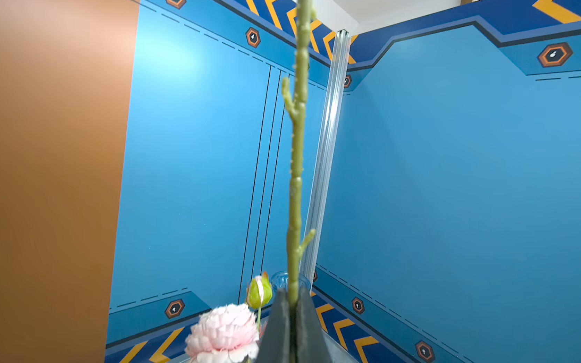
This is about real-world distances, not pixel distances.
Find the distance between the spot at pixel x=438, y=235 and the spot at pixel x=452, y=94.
The direct distance between the spot at pixel x=438, y=235 and the spot at pixel x=452, y=94 works out to 0.336 m.

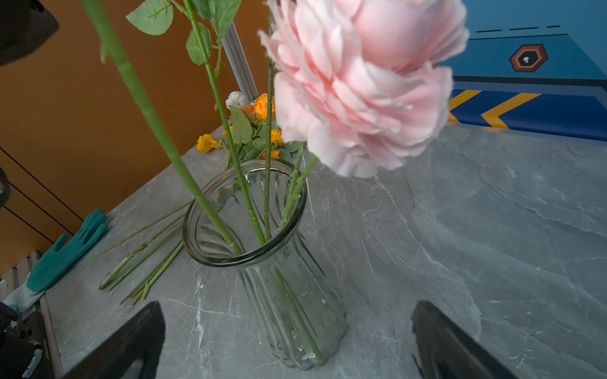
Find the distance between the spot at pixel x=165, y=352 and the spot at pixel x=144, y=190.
The direct distance between the spot at pixel x=165, y=352 and the spot at pixel x=144, y=190 works out to 0.425 m.

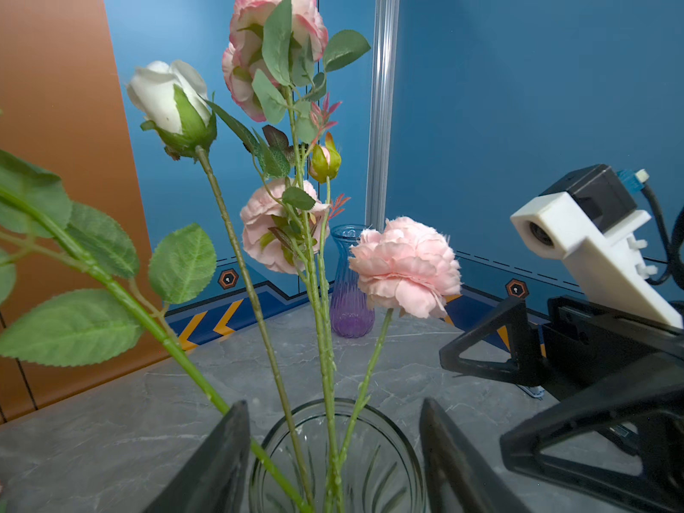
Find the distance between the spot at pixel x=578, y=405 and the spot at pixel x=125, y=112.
The direct distance between the spot at pixel x=578, y=405 and the spot at pixel x=125, y=112 works out to 0.629 m.

